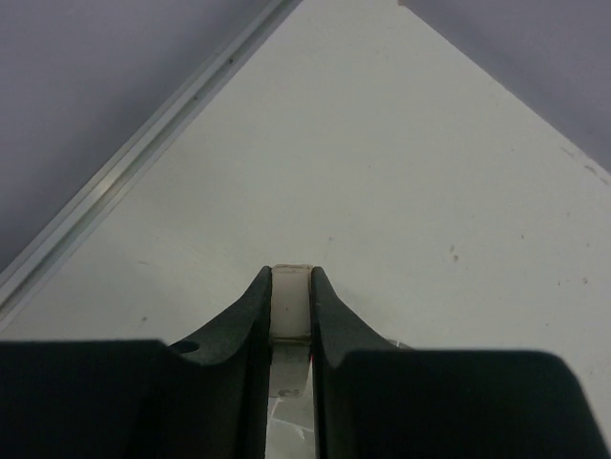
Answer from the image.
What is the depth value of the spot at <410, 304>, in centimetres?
around 37.9 centimetres
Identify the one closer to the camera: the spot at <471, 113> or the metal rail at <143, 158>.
the metal rail at <143, 158>
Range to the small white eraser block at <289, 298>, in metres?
around 0.121 metres
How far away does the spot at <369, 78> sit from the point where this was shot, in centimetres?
around 42.7 centimetres
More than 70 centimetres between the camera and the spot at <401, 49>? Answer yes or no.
no
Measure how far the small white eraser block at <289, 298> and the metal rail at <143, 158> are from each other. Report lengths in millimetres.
around 290 millimetres
